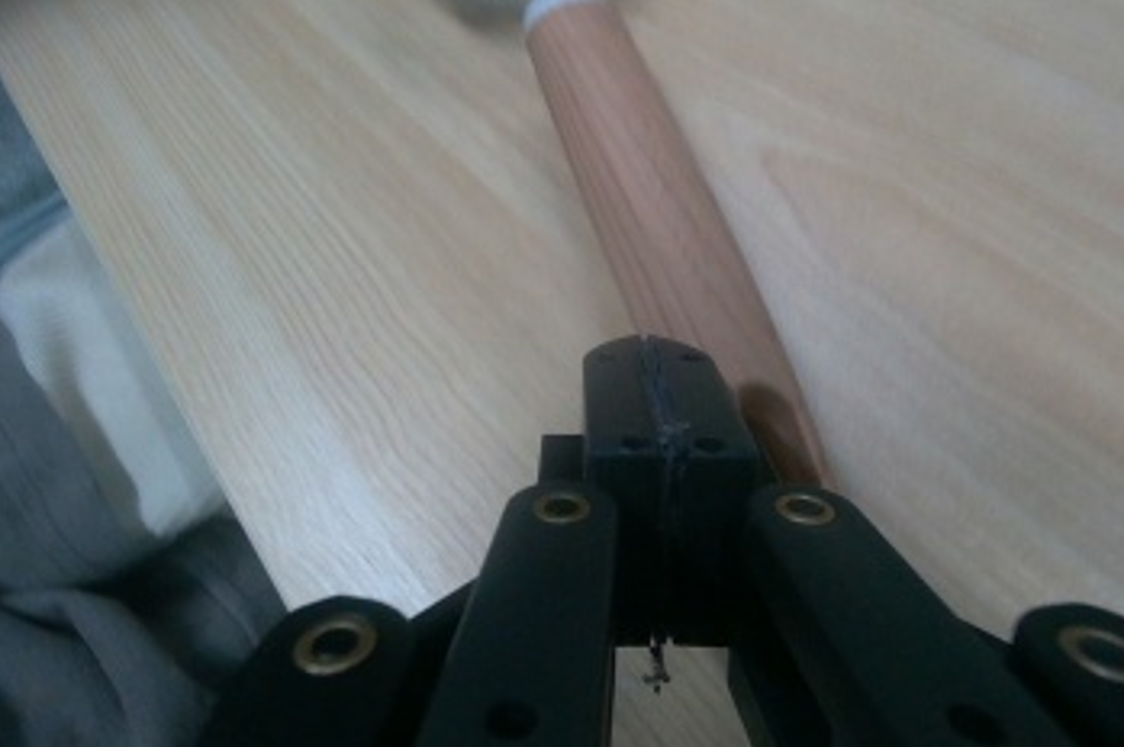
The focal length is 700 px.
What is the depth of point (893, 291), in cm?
12.6
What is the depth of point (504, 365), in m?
0.13
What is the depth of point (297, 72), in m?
0.18
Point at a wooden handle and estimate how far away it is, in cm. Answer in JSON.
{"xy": [665, 223], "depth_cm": 11.8}
